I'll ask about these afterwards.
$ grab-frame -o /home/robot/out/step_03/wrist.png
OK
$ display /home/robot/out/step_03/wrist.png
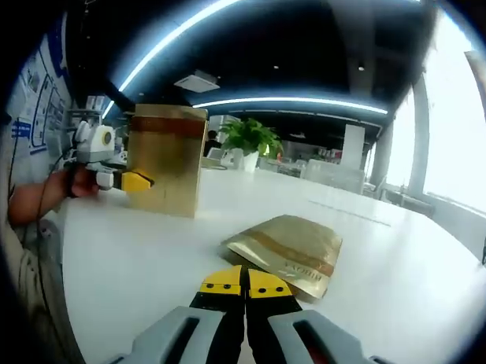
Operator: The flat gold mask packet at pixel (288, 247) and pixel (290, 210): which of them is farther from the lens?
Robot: pixel (290, 210)
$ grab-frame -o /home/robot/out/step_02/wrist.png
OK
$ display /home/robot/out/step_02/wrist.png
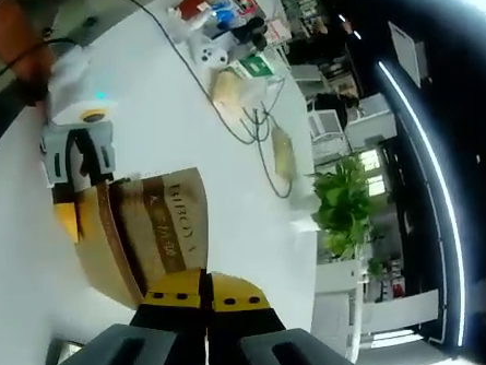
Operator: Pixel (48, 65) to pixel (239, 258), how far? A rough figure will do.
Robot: 54 centimeters
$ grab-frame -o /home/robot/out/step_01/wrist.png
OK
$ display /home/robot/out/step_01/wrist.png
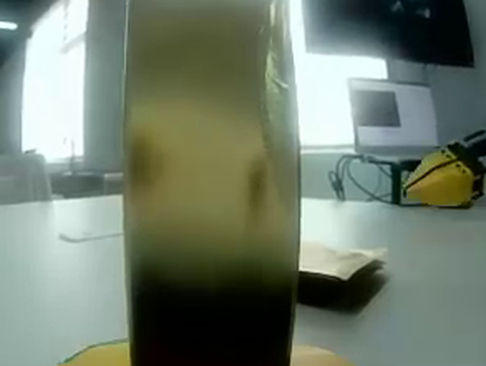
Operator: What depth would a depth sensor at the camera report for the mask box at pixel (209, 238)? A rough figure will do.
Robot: 7 centimeters
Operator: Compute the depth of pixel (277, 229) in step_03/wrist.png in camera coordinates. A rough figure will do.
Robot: 22 centimeters
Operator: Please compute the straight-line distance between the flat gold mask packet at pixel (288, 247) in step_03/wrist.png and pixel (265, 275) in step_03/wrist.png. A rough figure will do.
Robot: 9 centimeters
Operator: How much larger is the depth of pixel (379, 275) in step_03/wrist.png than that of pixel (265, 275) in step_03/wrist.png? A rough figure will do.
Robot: 4 centimeters
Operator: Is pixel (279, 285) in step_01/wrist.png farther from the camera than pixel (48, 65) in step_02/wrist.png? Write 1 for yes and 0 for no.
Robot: 0
